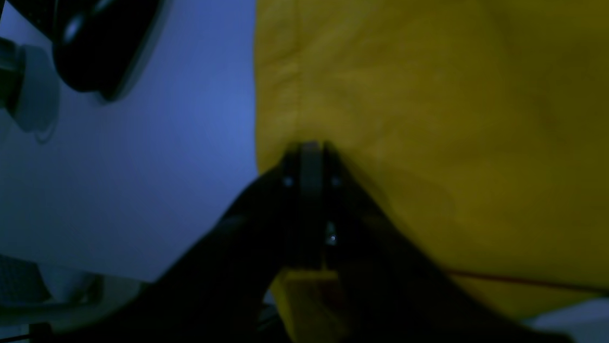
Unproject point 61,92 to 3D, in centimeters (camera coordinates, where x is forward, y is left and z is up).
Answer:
(25.3, 20.8, 6.7)

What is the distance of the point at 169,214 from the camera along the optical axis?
6.20 inches

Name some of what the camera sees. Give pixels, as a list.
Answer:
- T-shirt (443, 112)

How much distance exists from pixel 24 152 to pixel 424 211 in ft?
1.205

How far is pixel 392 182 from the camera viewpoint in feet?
0.361

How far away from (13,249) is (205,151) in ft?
0.953

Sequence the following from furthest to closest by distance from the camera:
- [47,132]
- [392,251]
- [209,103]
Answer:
[47,132] → [209,103] → [392,251]

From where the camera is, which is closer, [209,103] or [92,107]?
[209,103]

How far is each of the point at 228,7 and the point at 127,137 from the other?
105 mm

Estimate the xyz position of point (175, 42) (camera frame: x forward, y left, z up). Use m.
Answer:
(0.160, 0.069, 0.070)

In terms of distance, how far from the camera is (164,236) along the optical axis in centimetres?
15.9

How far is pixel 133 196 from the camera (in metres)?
0.180

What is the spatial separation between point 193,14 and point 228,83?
0.048 meters

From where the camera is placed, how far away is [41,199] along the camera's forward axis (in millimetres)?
259

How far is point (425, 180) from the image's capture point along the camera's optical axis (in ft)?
0.345

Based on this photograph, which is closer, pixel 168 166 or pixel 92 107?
pixel 168 166

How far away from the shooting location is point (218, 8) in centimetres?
14.2

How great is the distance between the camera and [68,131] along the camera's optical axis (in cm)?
24.0
